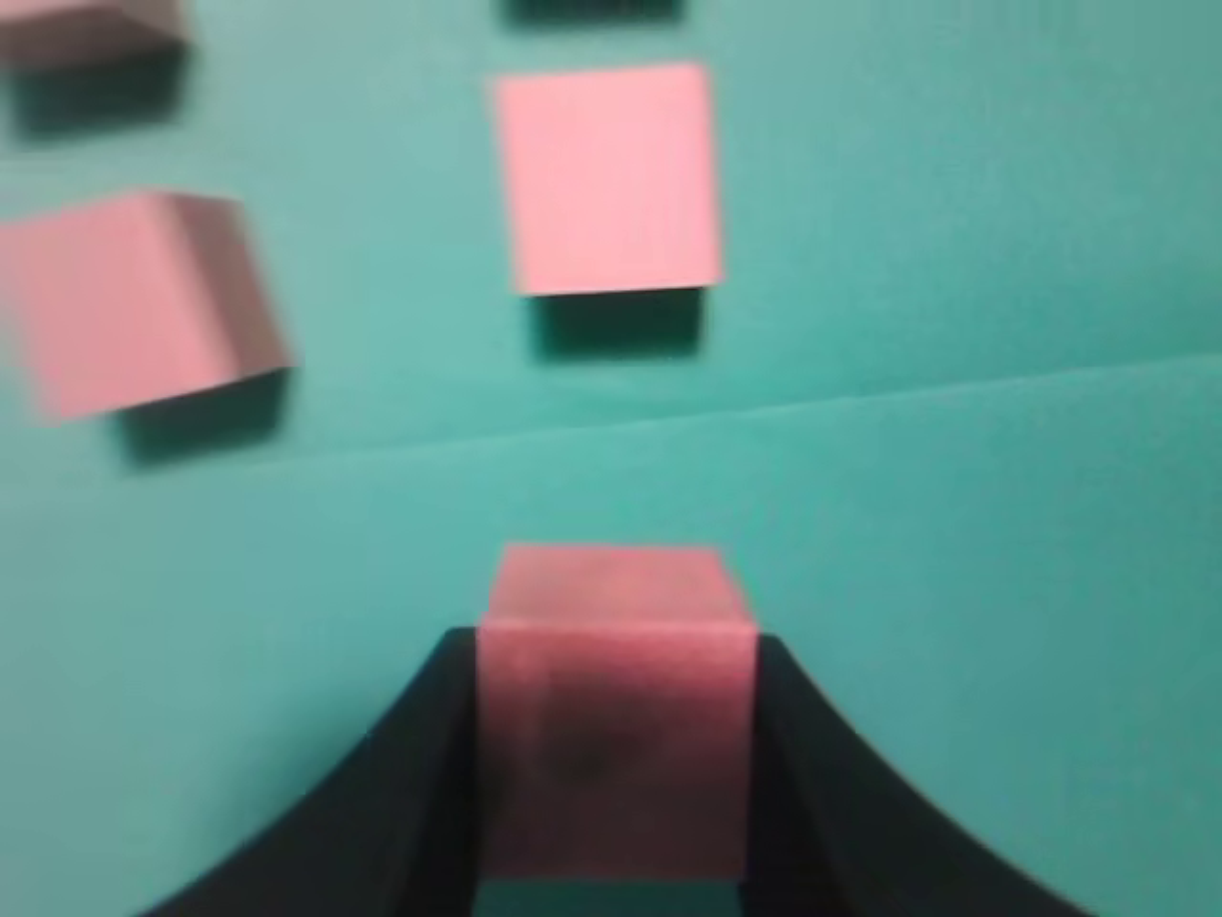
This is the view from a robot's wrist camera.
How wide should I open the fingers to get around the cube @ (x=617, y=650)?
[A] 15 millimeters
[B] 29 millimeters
[B]
